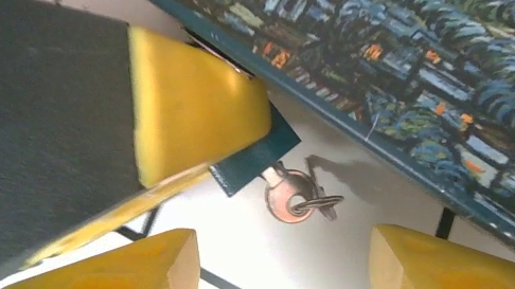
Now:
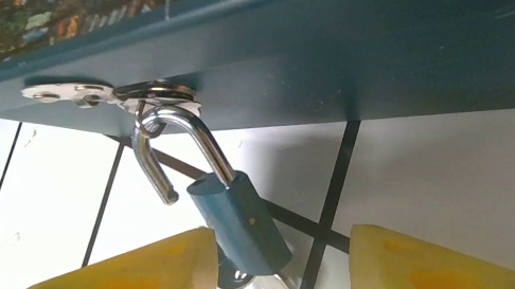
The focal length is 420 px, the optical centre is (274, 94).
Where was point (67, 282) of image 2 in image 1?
on the gripper
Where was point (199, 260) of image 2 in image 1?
on the gripper
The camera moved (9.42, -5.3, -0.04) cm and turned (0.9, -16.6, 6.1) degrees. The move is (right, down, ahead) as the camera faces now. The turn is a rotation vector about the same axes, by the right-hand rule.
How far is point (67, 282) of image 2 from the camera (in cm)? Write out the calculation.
In image 1: it moves with the camera, so can't triangulate
Depth by eye ~ 6.8 cm
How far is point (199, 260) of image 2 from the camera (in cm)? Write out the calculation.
In image 1: it moves with the camera, so can't triangulate
Depth by eye ~ 7.7 cm
